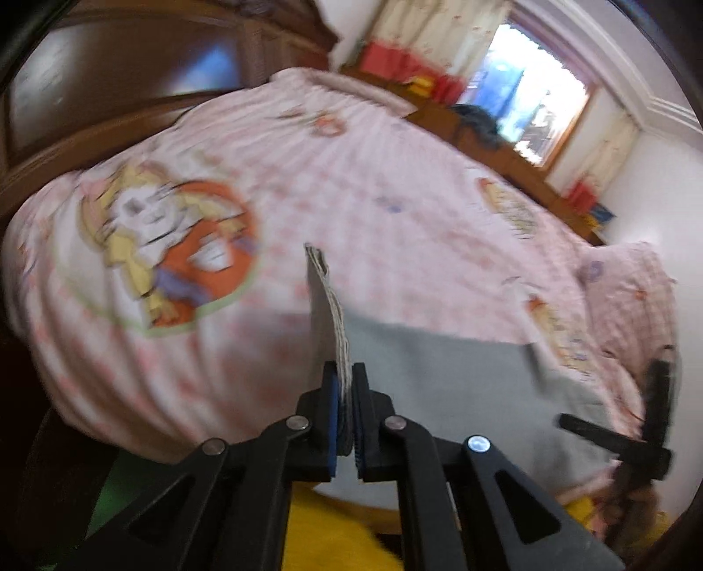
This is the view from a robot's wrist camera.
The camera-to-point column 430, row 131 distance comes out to 1.84 metres.
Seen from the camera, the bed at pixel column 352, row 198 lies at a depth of 0.41 metres.
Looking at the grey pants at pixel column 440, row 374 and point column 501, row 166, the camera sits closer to the grey pants at pixel column 440, row 374.
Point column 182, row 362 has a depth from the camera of 0.16 metres.
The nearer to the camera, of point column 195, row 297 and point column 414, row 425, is point column 414, row 425.
